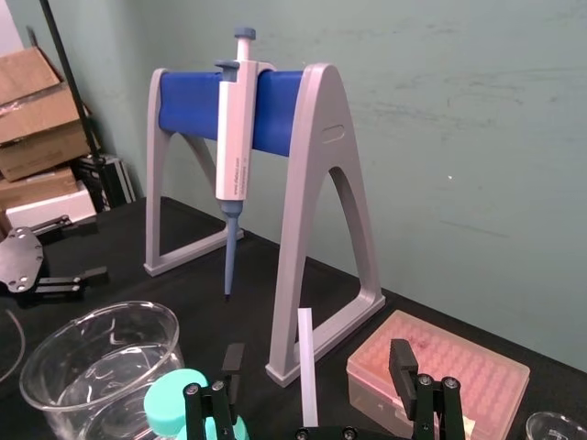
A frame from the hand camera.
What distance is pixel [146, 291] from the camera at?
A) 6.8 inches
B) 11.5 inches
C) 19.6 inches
C) 19.6 inches
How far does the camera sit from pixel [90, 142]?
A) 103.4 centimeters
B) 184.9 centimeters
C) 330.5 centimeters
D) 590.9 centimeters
A) 103.4 centimeters
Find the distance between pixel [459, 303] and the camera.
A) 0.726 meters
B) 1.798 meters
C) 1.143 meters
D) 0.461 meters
A) 0.726 meters
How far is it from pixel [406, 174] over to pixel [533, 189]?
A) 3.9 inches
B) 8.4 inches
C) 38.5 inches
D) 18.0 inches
B) 8.4 inches
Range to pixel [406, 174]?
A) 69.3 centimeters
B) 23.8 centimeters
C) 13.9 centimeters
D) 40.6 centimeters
A) 69.3 centimeters
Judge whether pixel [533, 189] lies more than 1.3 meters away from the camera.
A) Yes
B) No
B) No
